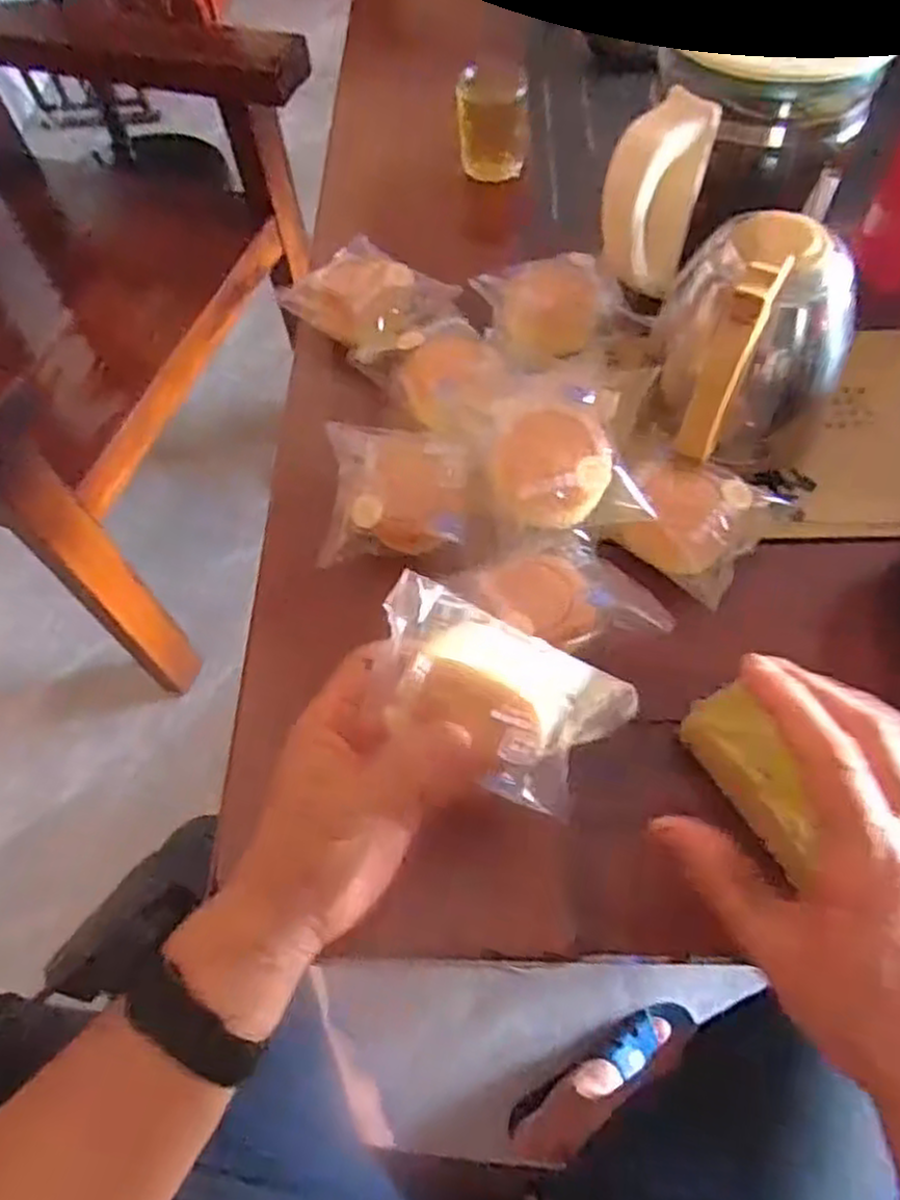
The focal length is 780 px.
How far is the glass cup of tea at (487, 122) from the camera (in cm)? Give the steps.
Opposite edges: (491, 60), (495, 184)
Physical size ≈ 11.1 cm
Size in the image = √((495 - 491)² + (184 - 60)²) = 124 px
Distance from the camera = focal length × physical size / size in the image = 780 × 11.1 / 124 = 69.8 cm
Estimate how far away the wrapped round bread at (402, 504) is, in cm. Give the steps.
Opposite edges: (335, 494), (467, 494)
Physical size ≈ 8.6 cm
Size in the image = 467 - 335 = 132 px
Distance from the camera = focal length × physical size / size in the image = 780 × 8.6 / 132 = 50.8 cm
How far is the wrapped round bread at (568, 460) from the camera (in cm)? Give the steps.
Opposite edges: (490, 509), (653, 510)
Physical size ≈ 10.0 cm
Size in the image = √((653 - 490)² + (510 - 509)²) = 163 px
Distance from the camera = focal length × physical size / size in the image = 780 × 10.0 / 163 = 47.9 cm
